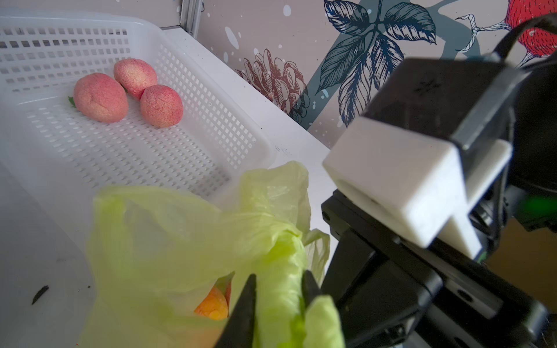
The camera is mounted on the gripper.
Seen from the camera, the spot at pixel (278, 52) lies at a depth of sixty centimetres.
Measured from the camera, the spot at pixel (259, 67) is sixty-five centimetres away.
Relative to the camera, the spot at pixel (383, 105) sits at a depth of six centimetres.
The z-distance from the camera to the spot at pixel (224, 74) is fifty-eight centimetres.
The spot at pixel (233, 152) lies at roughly thirty-eight centimetres from the camera.
